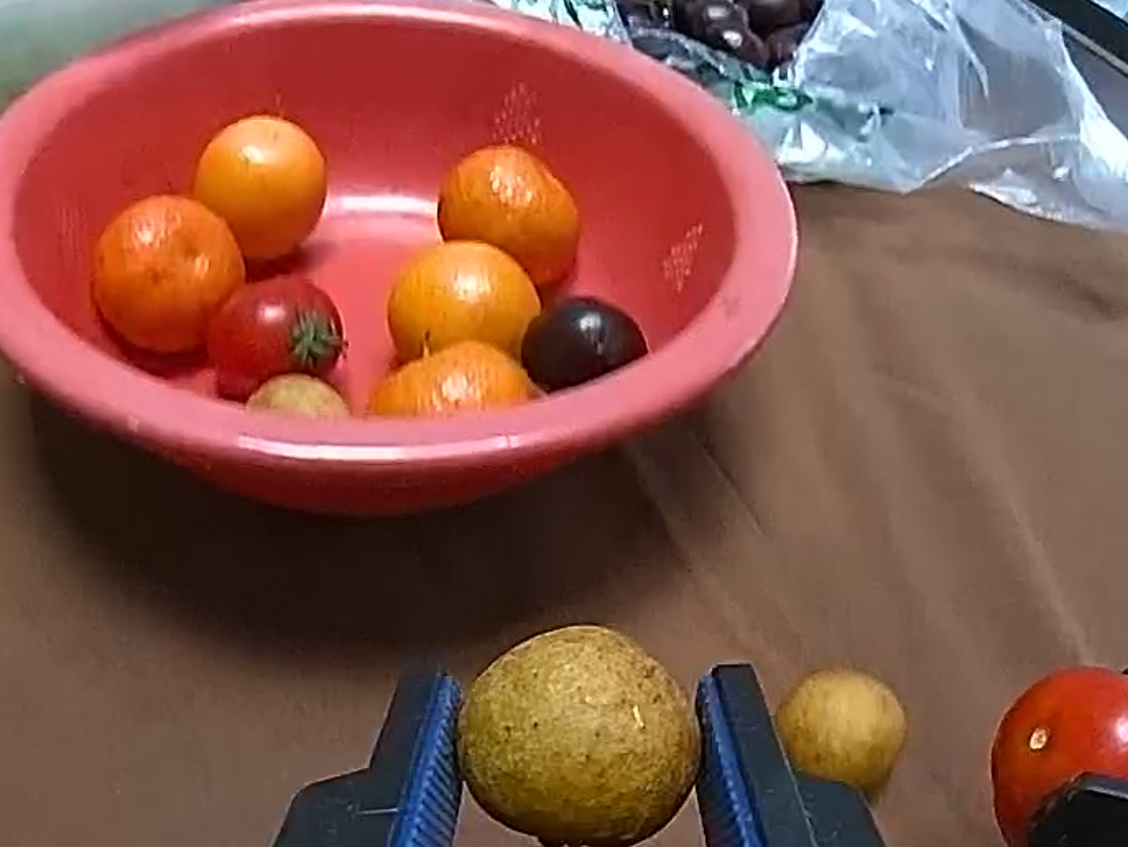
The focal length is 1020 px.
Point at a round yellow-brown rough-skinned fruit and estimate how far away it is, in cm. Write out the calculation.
Position in the image: (574, 734)
Edges: (579, 627), (579, 846)
Size in pixels = 846 - 627 = 219 px
Physical size ≈ 2.5 cm
Depth = focal length × physical size / size in pixels = 1020 × 2.5 / 219 = 11.6 cm
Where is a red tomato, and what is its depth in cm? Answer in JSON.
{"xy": [1086, 719], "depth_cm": 12.5}
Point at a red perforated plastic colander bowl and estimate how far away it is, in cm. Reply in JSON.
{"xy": [402, 87], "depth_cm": 29.4}
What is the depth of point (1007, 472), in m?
0.267
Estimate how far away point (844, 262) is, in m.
0.326
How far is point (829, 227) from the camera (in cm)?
34.1
